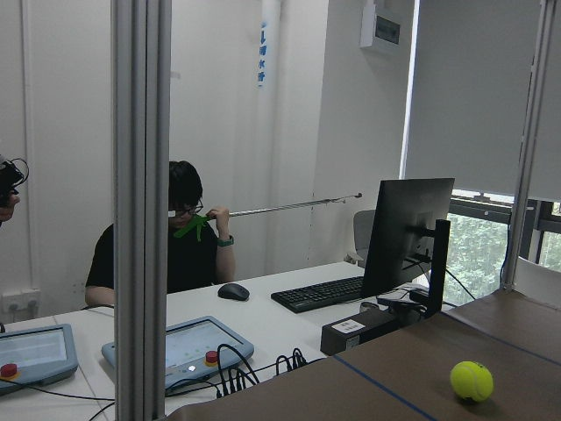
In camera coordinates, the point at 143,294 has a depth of 0.496 meters.
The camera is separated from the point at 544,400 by 0.692 meters.
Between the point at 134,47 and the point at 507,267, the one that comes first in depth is the point at 134,47.
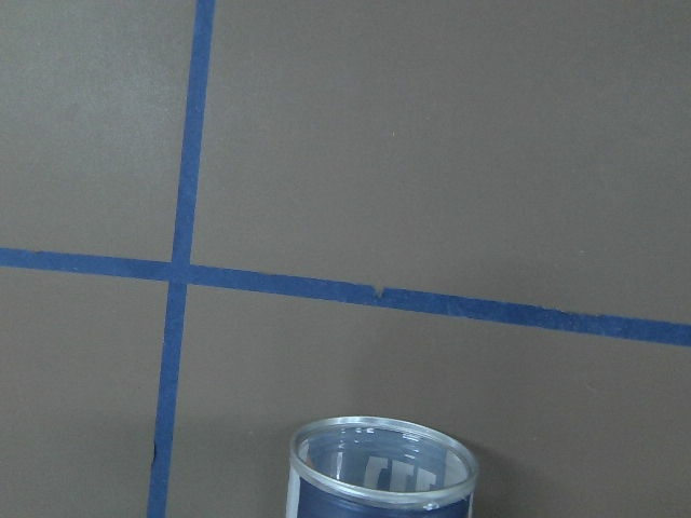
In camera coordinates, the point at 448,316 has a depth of 0.240 meters.
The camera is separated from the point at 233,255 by 0.254 meters.
